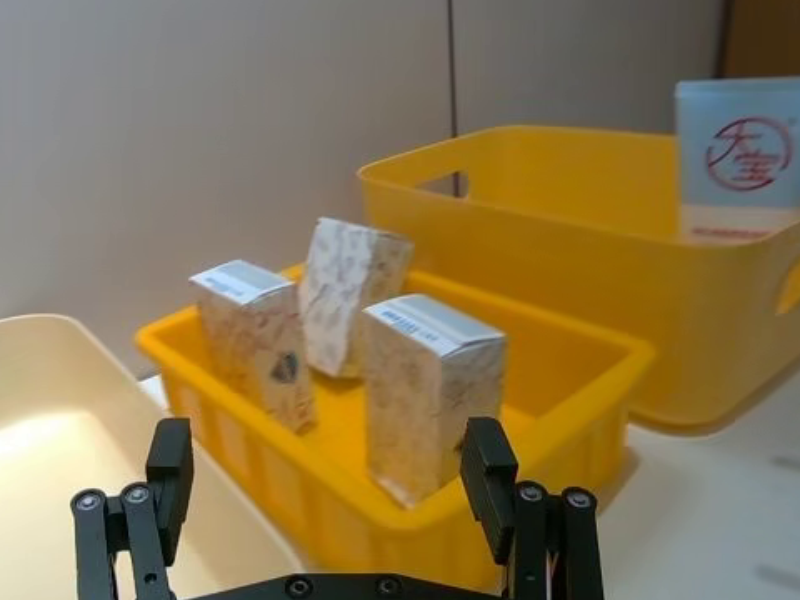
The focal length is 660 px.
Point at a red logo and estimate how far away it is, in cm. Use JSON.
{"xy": [750, 150], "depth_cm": 34.6}
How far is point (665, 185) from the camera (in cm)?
51.2
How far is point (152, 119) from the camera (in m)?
0.446
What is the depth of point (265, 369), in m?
0.368
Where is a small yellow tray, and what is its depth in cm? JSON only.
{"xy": [572, 375], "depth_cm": 35.7}
